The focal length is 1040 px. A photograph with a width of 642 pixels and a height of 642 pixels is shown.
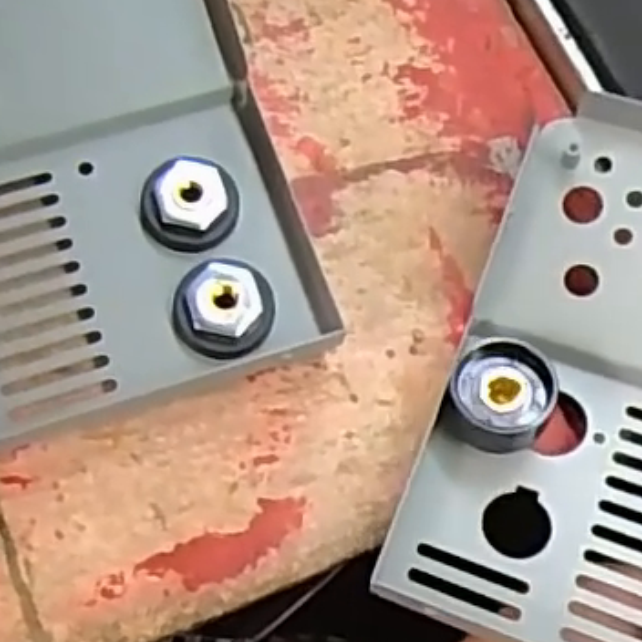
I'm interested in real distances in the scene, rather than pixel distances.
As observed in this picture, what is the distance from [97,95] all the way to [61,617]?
16.1 cm

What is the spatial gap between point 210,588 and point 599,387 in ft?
0.435

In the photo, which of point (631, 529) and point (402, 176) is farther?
point (402, 176)

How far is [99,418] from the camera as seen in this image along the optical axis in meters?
0.313

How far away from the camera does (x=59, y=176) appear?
324mm

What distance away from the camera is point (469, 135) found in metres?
0.365

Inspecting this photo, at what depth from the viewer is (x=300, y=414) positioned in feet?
1.056

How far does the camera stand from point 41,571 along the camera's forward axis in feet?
0.974

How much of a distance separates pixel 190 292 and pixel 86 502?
2.74 inches

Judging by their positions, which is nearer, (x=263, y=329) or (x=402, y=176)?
(x=263, y=329)

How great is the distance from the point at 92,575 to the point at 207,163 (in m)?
0.131

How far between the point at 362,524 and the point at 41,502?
0.096 meters

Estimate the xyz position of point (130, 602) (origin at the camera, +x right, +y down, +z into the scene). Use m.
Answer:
(-0.055, 0.081, 0.297)

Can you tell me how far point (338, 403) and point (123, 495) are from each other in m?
0.072

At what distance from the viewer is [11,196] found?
32.7 cm

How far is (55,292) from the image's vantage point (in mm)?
321

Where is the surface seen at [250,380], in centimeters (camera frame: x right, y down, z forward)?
(-2.2, 1.8, 32.2)

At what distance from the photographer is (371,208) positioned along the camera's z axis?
351 millimetres

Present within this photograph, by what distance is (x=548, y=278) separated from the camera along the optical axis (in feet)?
1.096

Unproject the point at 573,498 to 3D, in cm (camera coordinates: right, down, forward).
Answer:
(7.4, 5.2, 31.1)
